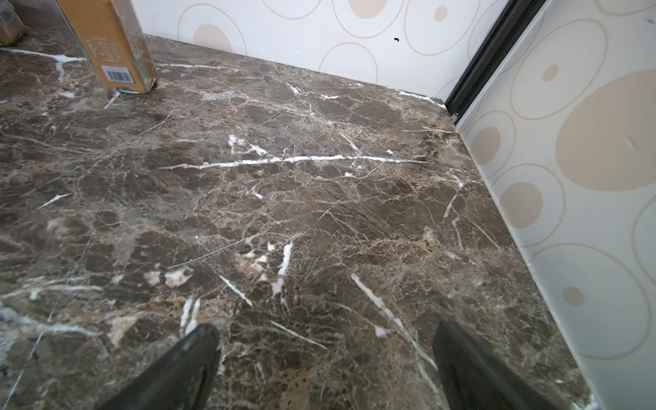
1. Fingertips to the storage box at (103, 22), what's the distance? I need it in cm. Reply in plain English.
Close to 29.0 centimeters.
